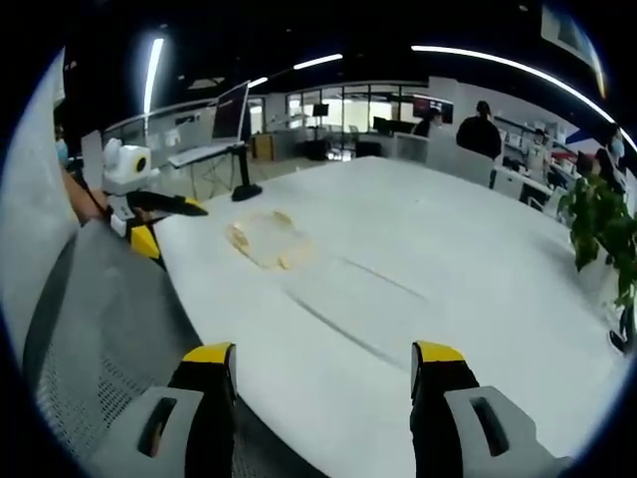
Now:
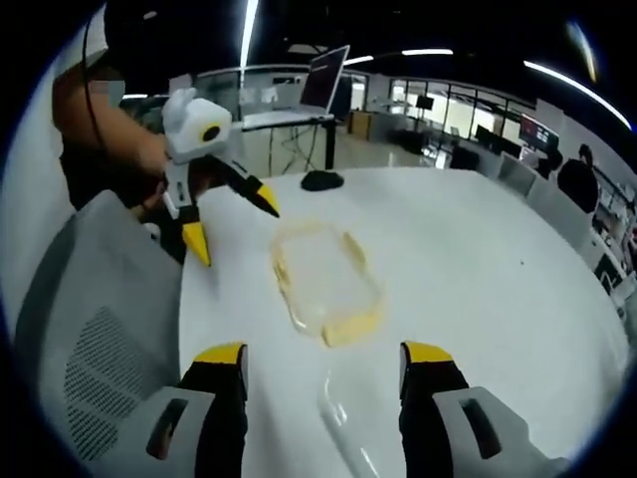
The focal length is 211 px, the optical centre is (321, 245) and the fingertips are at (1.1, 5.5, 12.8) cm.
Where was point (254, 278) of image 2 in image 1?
[221, 253]
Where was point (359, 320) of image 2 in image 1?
[298, 251]
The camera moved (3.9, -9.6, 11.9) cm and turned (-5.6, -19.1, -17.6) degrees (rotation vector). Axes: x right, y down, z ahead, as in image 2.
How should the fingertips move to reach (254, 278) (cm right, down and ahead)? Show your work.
Match in image 1: (221, 253)
Lens distortion: small
With the camera's turn undone = (221, 253) rotated by (5.6, 19.1, 17.6) degrees = (302, 215)
Shift in y = 215 - 278 = -63 px
Pixels from centre = 215 - 245 = -30 px
Depth = (focal length * move down - pixels from centre * move ahead) / shift = (211 * (-9.6) - (-30) * 11.9) / (-63) = (-2025.6 - (-357)) / (-63) = -1668.6 / (-63) = 26.5 cm
Right of the camera: about -8.8 cm
Down from the camera: about 4.3 cm
Offset = (right, down, depth) - fingertips = (-8.8, 4.3, 26.5) - (1.1, 5.5, 12.8) = (-9.9, -1.2, 13.7) cm
Would the fingertips close on that exact spot? no
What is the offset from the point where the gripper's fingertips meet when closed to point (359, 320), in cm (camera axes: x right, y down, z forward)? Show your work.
Match in image 1: (298, 251)
Lens distortion: small
With the camera's turn undone = (298, 251) rotated by (5.6, 19.1, 17.6) degrees = (371, 234)
Shift in y = 234 - 320 = -86 px
Pixels from centre = 234 - 245 = -11 px
Depth = (focal length * move down - pixels from centre * move ahead) / shift = (211 * (-9.6) - (-11) * 11.9) / (-86) = (-2025.6 - (-130.9)) / (-86) = -1894.7 / (-86) = 22.0 cm
Right of the camera: about 4.2 cm
Down from the camera: about 8.3 cm
Offset = (right, down, depth) - fingertips = (4.2, 8.3, 22.0) - (1.1, 5.5, 12.8) = (3.1, 2.8, 9.2) cm
Would the fingertips close on that exact spot? no
